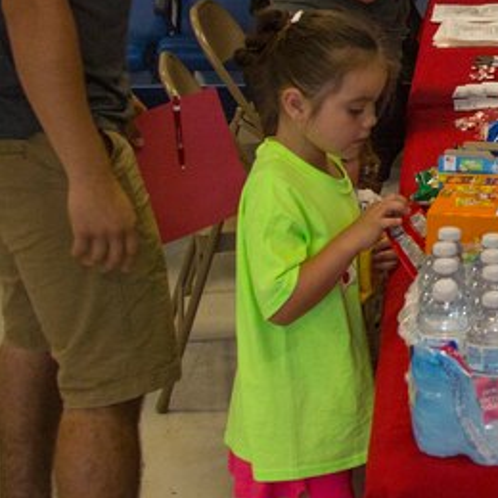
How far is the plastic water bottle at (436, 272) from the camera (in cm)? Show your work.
Edge pixels: (456, 238), (456, 302)
Physical size: about 7.8 cm
Apparent size = 302 - 238 = 64 px
Focal length: about 1620 px
Depth = focal length * physical size / apparent size = 1620 * 7.8 / 64 = 197.4 cm
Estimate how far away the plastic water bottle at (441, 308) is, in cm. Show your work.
Edge pixels: (441, 277), (441, 347)
Physical size: about 8.0 cm
Apparent size = 347 - 277 = 70 px
Depth = focal length * physical size / apparent size = 1620 * 8.0 / 70 = 185.1 cm
